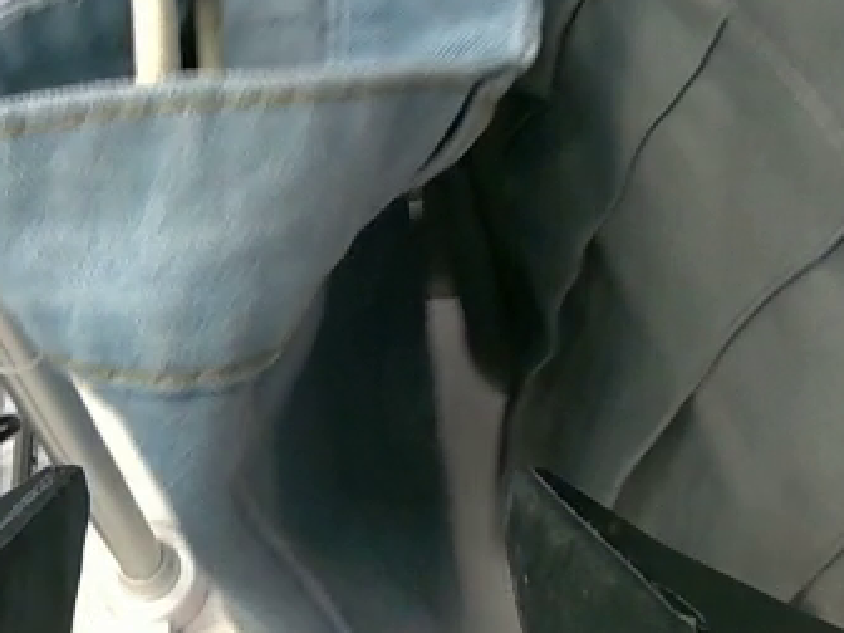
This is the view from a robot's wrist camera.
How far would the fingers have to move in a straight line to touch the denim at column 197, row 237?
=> approx 50 mm
